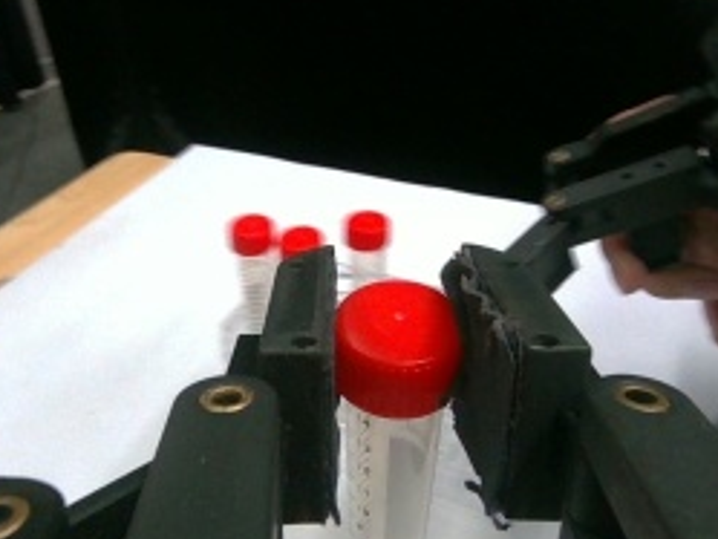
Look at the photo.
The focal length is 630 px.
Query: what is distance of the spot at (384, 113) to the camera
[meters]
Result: 1.123 meters.
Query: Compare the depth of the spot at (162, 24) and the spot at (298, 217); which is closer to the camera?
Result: The spot at (298, 217).
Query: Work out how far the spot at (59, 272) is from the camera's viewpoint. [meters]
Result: 0.469 meters.
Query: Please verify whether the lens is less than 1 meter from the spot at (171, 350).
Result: Yes.
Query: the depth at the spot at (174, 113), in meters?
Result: 1.470 meters.
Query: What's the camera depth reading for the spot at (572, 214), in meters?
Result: 0.211 meters.
